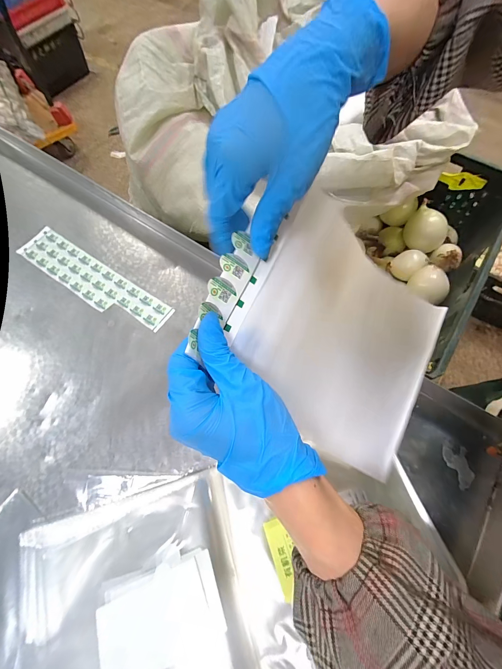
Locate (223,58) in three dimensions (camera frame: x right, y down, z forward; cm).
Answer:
(-5.7, -56.9, 58.8)

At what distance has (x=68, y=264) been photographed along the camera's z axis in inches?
18.33

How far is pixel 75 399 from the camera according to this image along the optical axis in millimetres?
372

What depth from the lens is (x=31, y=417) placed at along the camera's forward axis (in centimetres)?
36.8

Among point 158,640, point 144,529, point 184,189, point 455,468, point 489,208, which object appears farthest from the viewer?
point 489,208

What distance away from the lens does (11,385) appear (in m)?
0.389

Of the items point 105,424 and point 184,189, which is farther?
point 184,189

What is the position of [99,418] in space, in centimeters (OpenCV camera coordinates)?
(-19.0, 10.6, 35.9)

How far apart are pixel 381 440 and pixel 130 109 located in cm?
78.4

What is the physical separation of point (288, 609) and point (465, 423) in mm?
285

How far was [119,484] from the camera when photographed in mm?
321

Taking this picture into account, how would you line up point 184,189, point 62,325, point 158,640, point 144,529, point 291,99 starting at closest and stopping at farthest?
point 291,99
point 158,640
point 144,529
point 62,325
point 184,189

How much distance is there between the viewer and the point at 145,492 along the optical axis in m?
0.314

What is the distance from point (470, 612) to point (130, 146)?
843 millimetres

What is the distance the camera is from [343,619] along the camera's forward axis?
0.517 ft

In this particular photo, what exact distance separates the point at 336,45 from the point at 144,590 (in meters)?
0.437

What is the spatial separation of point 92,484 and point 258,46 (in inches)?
33.88

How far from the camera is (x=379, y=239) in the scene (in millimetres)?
864

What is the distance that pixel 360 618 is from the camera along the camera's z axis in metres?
0.152

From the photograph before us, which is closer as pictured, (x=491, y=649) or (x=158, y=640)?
(x=491, y=649)

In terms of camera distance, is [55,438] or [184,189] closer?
[55,438]

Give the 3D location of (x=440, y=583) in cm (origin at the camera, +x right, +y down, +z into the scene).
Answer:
(10.9, 14.3, 16.5)
